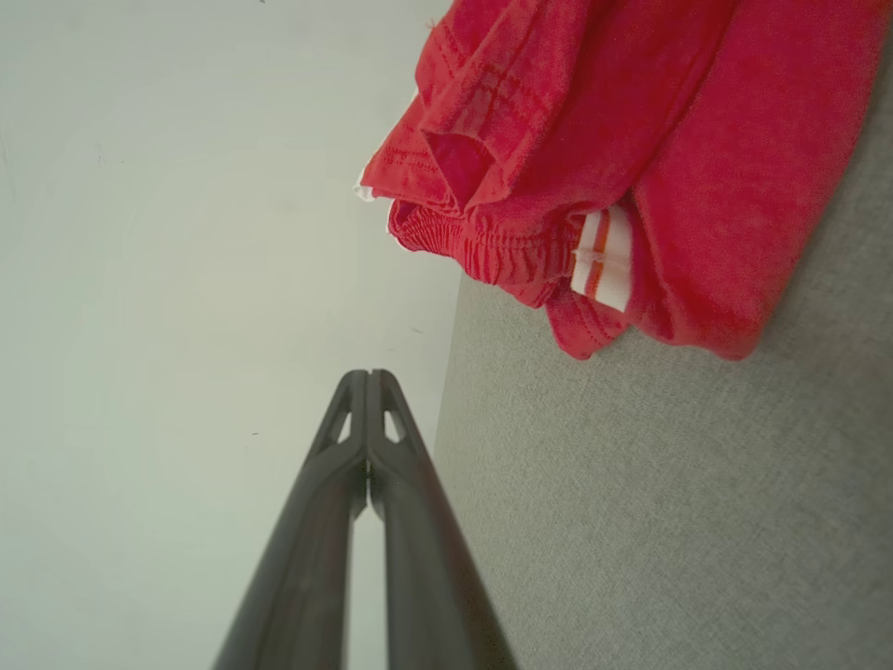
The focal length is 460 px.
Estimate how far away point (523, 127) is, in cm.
12.1
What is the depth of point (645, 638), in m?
0.18
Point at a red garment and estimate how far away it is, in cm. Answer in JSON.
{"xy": [635, 124], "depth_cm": 12.3}
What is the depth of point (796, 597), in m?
0.12
